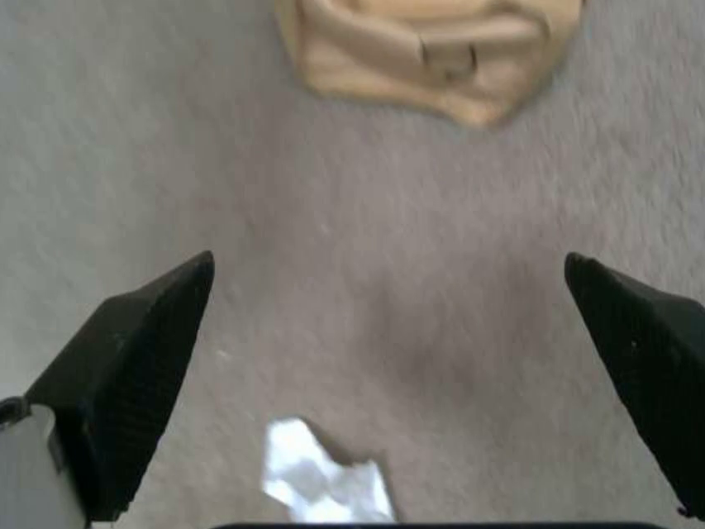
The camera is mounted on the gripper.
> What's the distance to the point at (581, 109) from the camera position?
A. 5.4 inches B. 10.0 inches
B
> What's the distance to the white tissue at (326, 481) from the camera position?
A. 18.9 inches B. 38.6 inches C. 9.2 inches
C
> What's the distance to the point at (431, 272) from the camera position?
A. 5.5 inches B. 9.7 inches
B
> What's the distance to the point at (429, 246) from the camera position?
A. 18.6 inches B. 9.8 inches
B
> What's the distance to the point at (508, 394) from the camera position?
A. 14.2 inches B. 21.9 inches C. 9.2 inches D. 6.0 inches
C
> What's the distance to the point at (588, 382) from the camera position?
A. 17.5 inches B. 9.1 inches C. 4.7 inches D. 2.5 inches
B
